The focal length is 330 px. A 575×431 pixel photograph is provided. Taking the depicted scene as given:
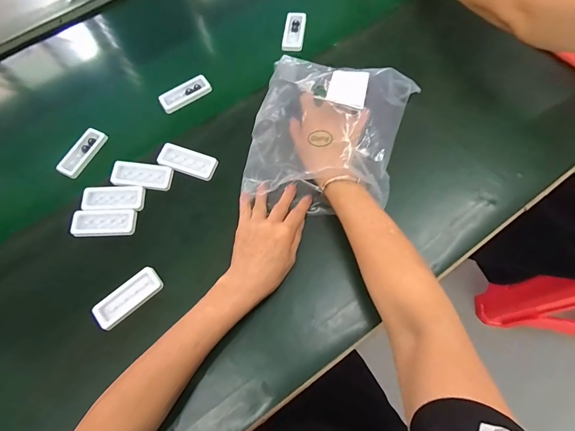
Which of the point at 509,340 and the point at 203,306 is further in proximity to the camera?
the point at 509,340

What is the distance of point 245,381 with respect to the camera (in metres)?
0.39

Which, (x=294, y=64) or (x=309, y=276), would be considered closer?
(x=309, y=276)

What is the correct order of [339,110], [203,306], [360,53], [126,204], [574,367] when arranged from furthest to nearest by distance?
[574,367]
[360,53]
[126,204]
[339,110]
[203,306]

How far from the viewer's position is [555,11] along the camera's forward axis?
43.4 centimetres

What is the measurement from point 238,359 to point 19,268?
34.8cm

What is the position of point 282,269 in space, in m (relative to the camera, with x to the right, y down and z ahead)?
(-0.006, 0.065, 0.401)

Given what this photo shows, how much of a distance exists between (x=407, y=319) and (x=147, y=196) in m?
0.38

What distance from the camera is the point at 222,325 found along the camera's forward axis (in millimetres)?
363

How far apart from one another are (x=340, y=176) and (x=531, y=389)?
45.77 inches

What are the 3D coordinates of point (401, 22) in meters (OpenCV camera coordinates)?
(0.219, -0.371, 0.644)

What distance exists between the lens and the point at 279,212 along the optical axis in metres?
0.45

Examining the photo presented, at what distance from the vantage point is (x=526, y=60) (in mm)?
571

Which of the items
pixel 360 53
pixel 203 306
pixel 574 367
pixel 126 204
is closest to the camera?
pixel 203 306

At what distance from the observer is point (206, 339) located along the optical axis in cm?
35.6

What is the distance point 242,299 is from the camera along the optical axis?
371 millimetres

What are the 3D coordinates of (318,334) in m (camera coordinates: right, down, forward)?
(0.037, 0.144, 0.405)

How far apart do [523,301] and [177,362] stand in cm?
105.7

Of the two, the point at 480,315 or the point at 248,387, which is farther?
the point at 480,315

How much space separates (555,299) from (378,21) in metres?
0.89

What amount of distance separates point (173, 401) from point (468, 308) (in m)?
1.14

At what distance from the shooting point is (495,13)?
48.4 cm

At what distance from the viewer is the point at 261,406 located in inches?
14.84
